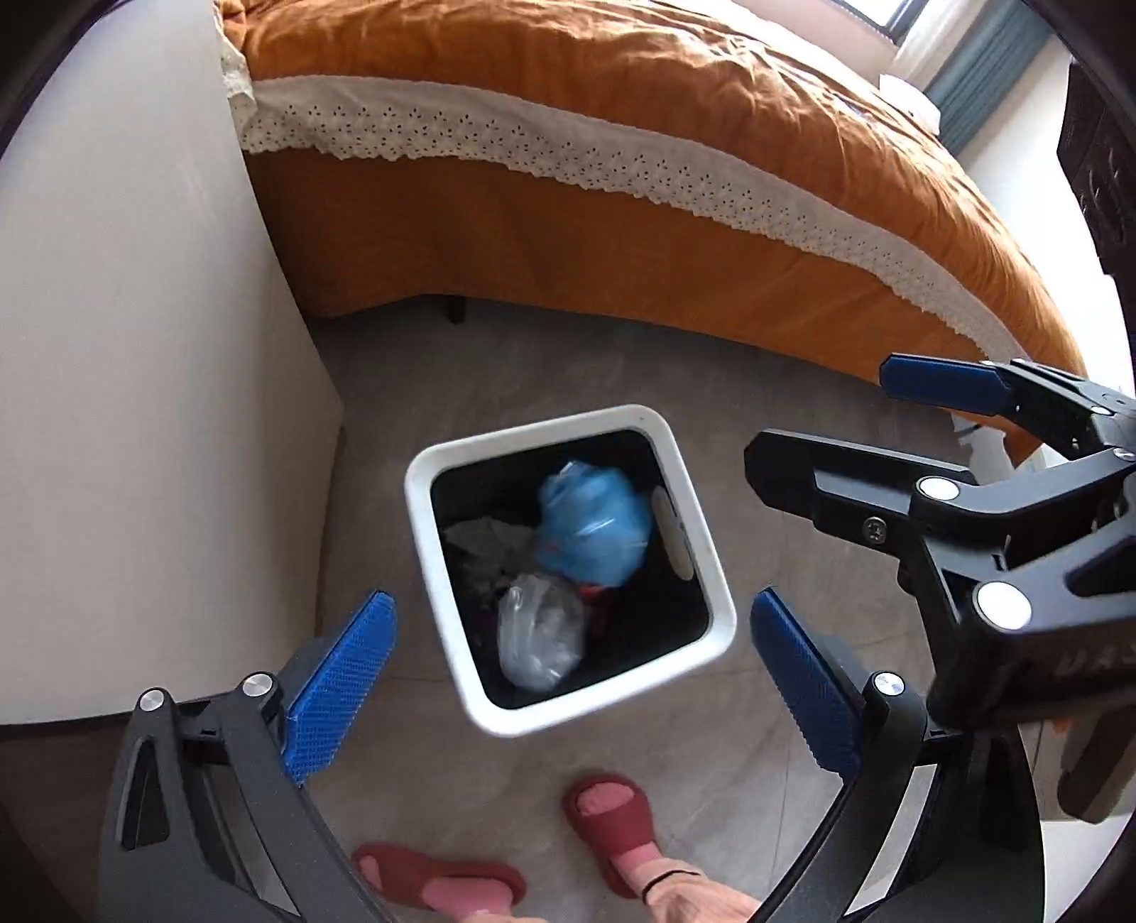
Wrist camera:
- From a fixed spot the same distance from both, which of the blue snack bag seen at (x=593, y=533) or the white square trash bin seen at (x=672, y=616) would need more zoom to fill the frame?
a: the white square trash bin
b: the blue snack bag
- b
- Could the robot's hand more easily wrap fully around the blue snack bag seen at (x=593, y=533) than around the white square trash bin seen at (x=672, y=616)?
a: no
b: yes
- b
